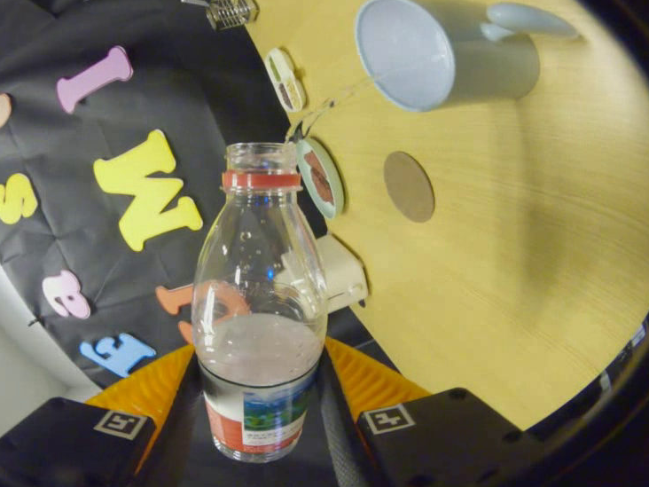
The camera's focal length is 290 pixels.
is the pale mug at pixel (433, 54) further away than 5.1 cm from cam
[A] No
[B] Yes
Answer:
[B]
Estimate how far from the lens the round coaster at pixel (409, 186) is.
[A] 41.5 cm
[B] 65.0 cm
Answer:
[A]
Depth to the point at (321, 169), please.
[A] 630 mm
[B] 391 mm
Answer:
[A]
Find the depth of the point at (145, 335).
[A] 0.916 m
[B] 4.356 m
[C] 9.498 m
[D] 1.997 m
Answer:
[A]
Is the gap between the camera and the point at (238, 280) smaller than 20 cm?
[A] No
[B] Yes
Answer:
[B]
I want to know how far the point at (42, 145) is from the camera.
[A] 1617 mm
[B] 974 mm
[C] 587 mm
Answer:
[C]
